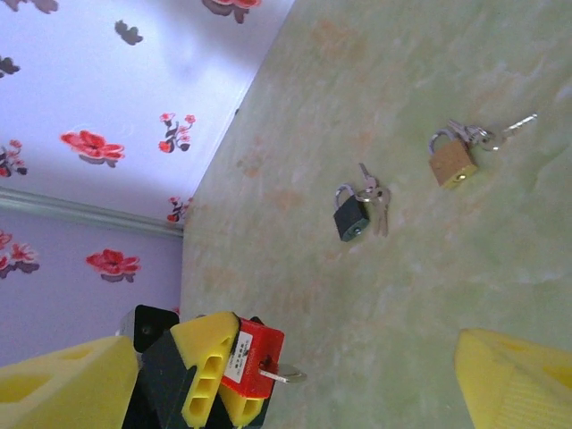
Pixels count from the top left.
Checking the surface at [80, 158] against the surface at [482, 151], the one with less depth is the surface at [482, 151].
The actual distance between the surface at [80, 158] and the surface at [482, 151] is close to 77.1 cm.
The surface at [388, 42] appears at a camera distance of 32.1 cm.
